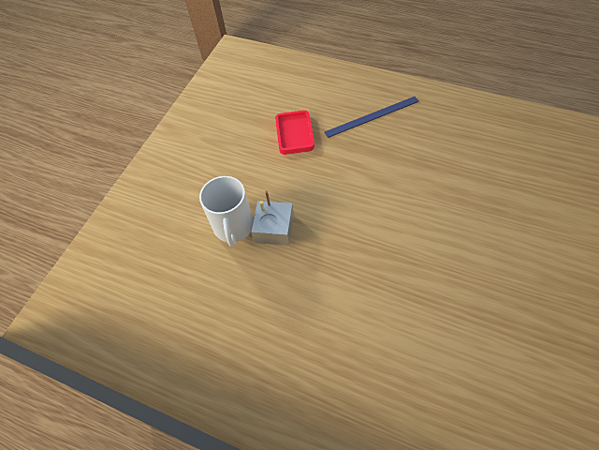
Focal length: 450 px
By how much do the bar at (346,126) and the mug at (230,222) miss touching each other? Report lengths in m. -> 0.26
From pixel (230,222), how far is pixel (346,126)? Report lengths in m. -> 0.39
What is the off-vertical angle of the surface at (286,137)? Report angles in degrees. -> 90
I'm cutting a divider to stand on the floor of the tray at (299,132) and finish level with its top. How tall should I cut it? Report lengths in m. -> 0.01
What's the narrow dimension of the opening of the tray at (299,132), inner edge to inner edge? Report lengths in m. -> 0.07
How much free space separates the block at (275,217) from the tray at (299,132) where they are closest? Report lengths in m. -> 0.16
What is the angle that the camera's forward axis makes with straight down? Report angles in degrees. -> 31
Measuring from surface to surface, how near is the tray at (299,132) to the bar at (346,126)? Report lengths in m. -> 0.03
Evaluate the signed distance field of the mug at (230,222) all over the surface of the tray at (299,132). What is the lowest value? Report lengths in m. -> 0.17
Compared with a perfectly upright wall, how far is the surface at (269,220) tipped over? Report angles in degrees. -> 88
